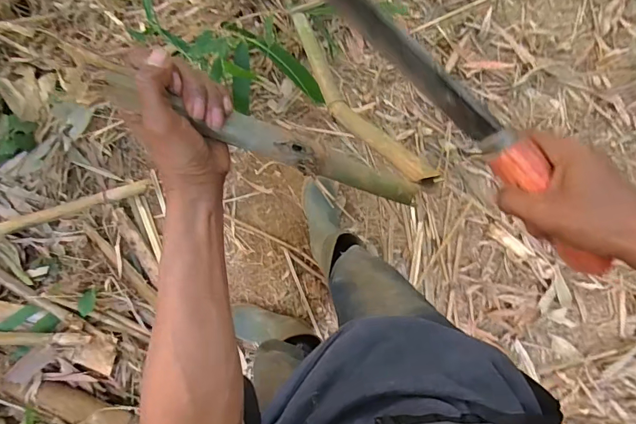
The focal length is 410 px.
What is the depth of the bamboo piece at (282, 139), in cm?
38.5
